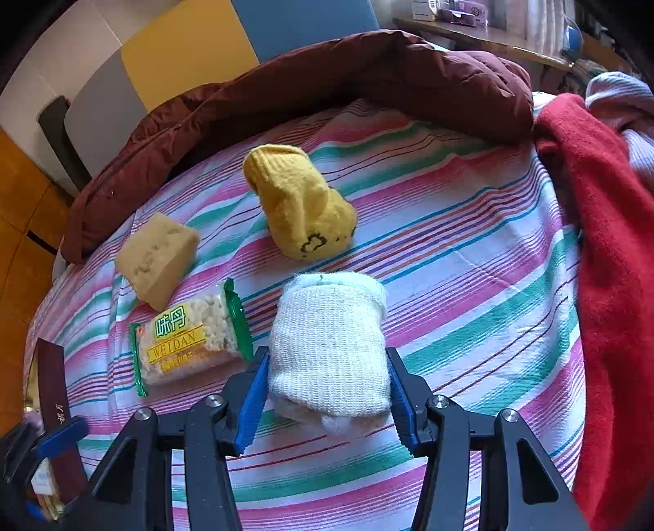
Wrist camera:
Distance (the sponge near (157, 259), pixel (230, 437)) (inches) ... 6
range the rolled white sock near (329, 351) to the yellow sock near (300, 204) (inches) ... 3
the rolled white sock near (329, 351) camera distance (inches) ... 4
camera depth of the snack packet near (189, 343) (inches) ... 6
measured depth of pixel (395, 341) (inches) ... 5
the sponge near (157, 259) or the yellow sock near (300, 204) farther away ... sponge
